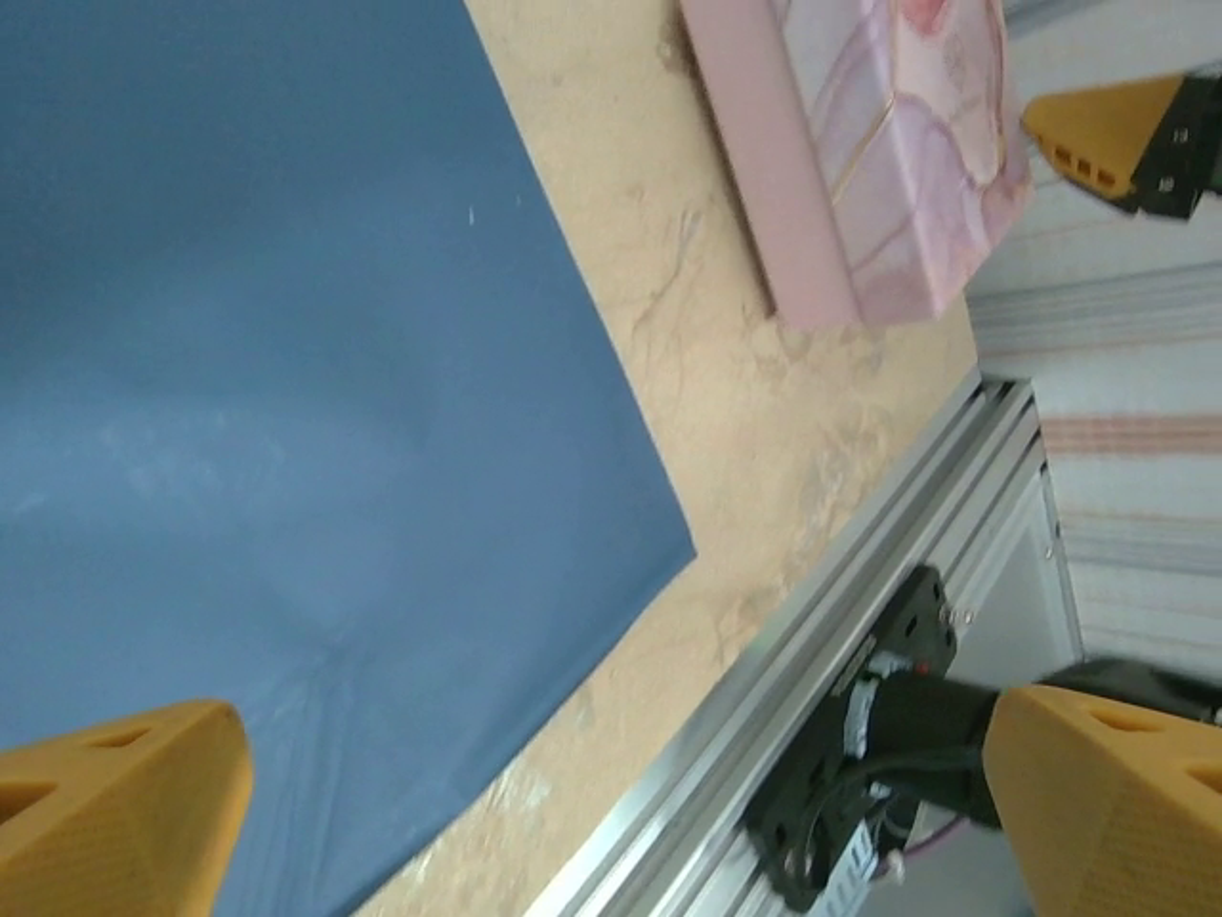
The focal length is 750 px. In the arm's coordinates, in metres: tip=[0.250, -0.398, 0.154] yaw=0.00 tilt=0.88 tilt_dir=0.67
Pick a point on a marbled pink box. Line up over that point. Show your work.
Marbled pink box: at (867, 113)
Going straight down, the gripper lands at: (250, 601)
Error right in the image ≈ 0.184 m
Error up in the image ≈ 0.166 m
Image right, in the arm's axes = (cos(yaw), sin(yaw)) = (cos(0.00), sin(0.00)) = (1.000, 0.000)
Image up, in the arm's axes = (-sin(yaw), cos(yaw)) = (0.000, 1.000)
Move = error right * image right + error up * image up = 0.184 * (1.000, 0.000) + 0.166 * (0.000, 1.000) = (0.184, 0.166) m
Target = tip + move = (0.250, -0.398) + (0.184, 0.166) = (0.434, -0.232) m
Length of the move = sqrt(0.184^2 + 0.166^2) = 0.248 m
Lined up already (within 0.02 m)? 0.248 >= 0.02, so no
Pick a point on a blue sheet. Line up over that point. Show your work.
Blue sheet: at (333, 478)
Going straight down, the gripper lands at: (250, 601)
Error right in the image ≈ 0.021 m
Error up in the image ≈ 0.032 m
Image right, in the arm's axes = (cos(yaw), sin(yaw)) = (cos(0.00), sin(0.00)) = (1.000, 0.000)
Image up, in the arm's axes = (-sin(yaw), cos(yaw)) = (0.000, 1.000)
Move = error right * image right + error up * image up = 0.021 * (1.000, 0.000) + 0.032 * (0.000, 1.000) = (0.021, 0.032) m
Target = tip + move = (0.250, -0.398) + (0.021, 0.032) = (0.271, -0.366) m
Length of the move = sqrt(0.021^2 + 0.032^2) = 0.038 m
Lined up already (within 0.02 m)? 0.038 >= 0.02, so no
